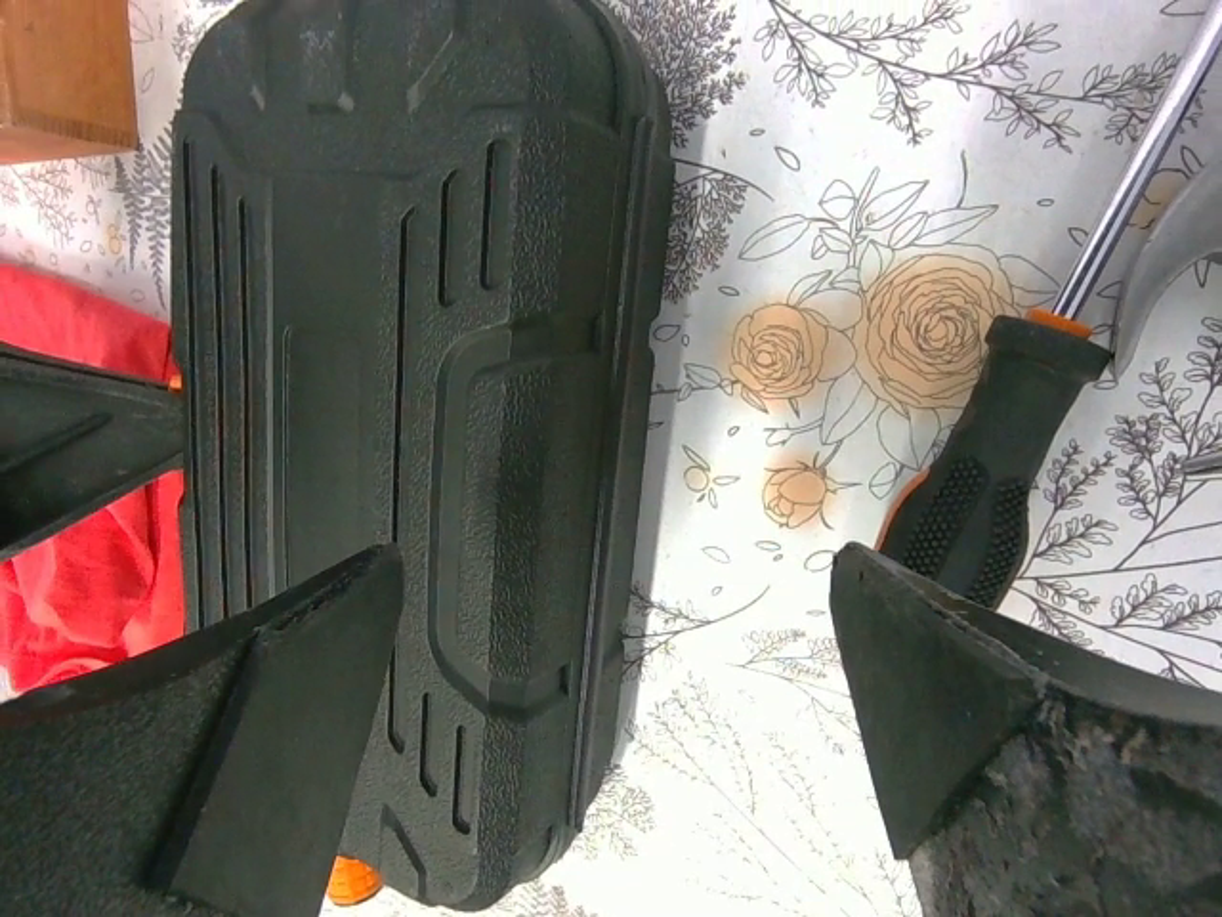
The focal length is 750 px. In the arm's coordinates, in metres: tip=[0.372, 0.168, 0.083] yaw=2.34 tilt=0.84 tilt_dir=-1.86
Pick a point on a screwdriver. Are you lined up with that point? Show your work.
Screwdriver: at (957, 524)
Spot straight below the gripper: (746, 493)
Offset right in the picture ≈ 0.058 m
Offset up in the picture ≈ 0.004 m
Picture right, in the arm's axes = (cos(yaw), sin(yaw)) = (cos(2.34), sin(2.34)) = (-0.696, 0.718)
Picture up, in the arm's axes = (-sin(yaw), cos(yaw)) = (-0.718, -0.696)
Move = offset right × picture right + offset up × picture up = 0.058 × (-0.696, 0.718) + 0.004 × (-0.718, -0.696) = (-0.043, 0.039) m
Goal = tip + move = (0.372, 0.168) + (-0.043, 0.039) = (0.329, 0.207) m
Distance to move = √((-0.043)² + 0.039²) = 0.058 m
Lined up (within 0.02 m)? 0.058 ≥ 0.02, so no
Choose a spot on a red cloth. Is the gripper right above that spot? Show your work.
Red cloth: at (90, 597)
Spot straight below the gripper: (746, 493)
Offset right in the picture ≈ -0.285 m
Offset up in the picture ≈ -0.066 m
Picture right, in the arm's axes = (cos(yaw), sin(yaw)) = (cos(2.34), sin(2.34)) = (-0.696, 0.718)
Picture up, in the arm's axes = (-sin(yaw), cos(yaw)) = (-0.718, -0.696)
Move = offset right × picture right + offset up × picture up = -0.285 × (-0.696, 0.718) + (-0.066) × (-0.718, -0.696) = (0.246, -0.159) m
Goal = tip + move = (0.372, 0.168) + (0.246, -0.159) = (0.618, 0.009) m
Distance to move = √(0.246² + (-0.159)²) = 0.293 m
Lined up (within 0.02 m)? 0.293 ≥ 0.02, so no
